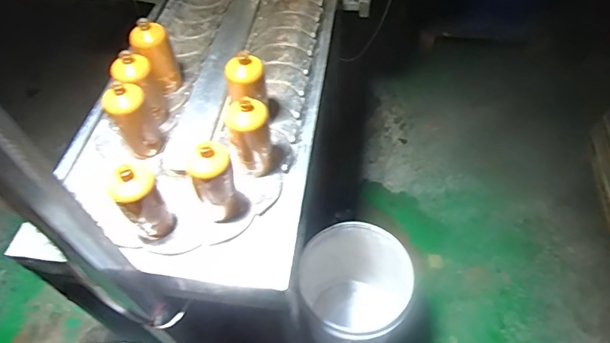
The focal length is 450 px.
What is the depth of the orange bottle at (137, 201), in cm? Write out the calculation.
Opposite edges: (118, 166), (169, 233)
True size ≈ 15.7 cm
Size in the image = √((169 − 118)² + (233 − 166)²) = 84 px
Distance = focal length × true size ÷ size in the image = 450 × 15.7 ÷ 84 = 84.1 cm
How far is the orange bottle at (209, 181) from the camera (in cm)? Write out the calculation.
Opposite edges: (204, 141), (219, 222)
True size ≈ 15.6 cm
Size in the image = √((219 − 204)² + (222 − 141)²) = 82 px
Distance = focal length × true size ÷ size in the image = 450 × 15.6 ÷ 82 = 85.6 cm
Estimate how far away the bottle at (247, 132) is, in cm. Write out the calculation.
Opposite edges: (244, 96), (251, 175)
True size ≈ 16.3 cm
Size in the image = √((251 − 244)² + (175 − 96)²) = 79 px
Distance = focal length × true size ÷ size in the image = 450 × 16.3 ÷ 79 = 92.8 cm
